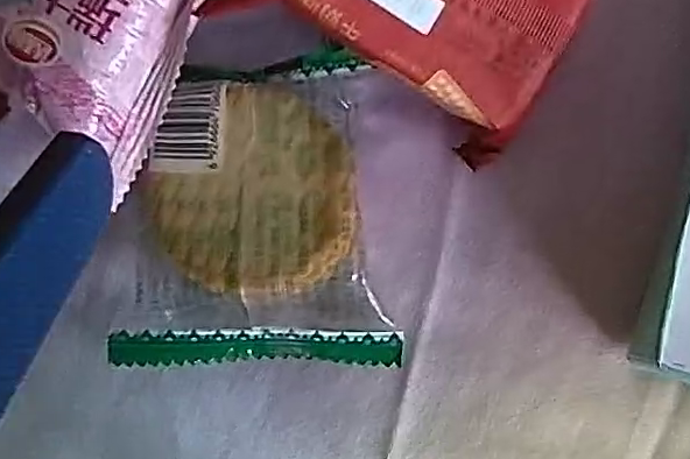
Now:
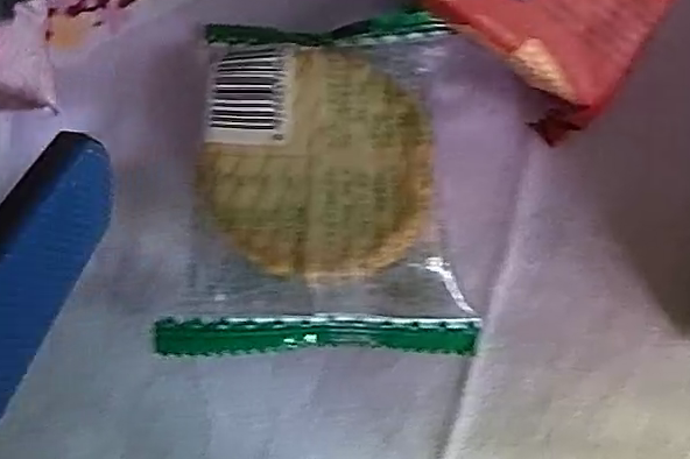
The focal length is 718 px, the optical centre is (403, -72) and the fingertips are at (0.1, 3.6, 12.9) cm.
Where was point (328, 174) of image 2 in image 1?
[258, 199]
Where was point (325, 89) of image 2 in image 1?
[255, 121]
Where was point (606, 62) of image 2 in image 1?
[517, 87]
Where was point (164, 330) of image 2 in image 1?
[117, 342]
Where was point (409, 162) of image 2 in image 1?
[331, 187]
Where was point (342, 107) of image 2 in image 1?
[270, 138]
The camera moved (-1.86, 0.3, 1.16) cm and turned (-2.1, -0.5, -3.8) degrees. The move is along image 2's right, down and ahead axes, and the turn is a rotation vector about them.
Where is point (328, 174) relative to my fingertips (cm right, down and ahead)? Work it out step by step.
Same point in image 1: (258, 199)
Lens distortion: too large to triangulate
Depth ≈ 13.9 cm
Right of the camera ≈ -1.5 cm
Down from the camera ≈ 5.0 cm
From the fingertips = (right, down, depth) − fingertips = (-1.5, 5.0, 13.9) − (0.1, 3.6, 12.9) = (-1.6, 1.4, 1.0) cm
Between the fingers? maybe
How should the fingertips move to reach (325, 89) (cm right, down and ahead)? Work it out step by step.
Same point in image 1: (255, 121)
Lens distortion: too large to triangulate
Depth ≈ 15.0 cm
Right of the camera = (x − centre x) × depth / focal length = (325 − 403) × 15.0 / 718 = -1.6 cm
Down from the camera = (y − centre y) × depth / focal length = (89 − (-72)) × 15.0 / 718 = 3.4 cm
From the fingertips = (right, down, depth) − fingertips = (-1.6, 3.4, 15.0) − (0.1, 3.6, 12.9) = (-1.7, -0.2, 2.1) cm
Between the fingers? no
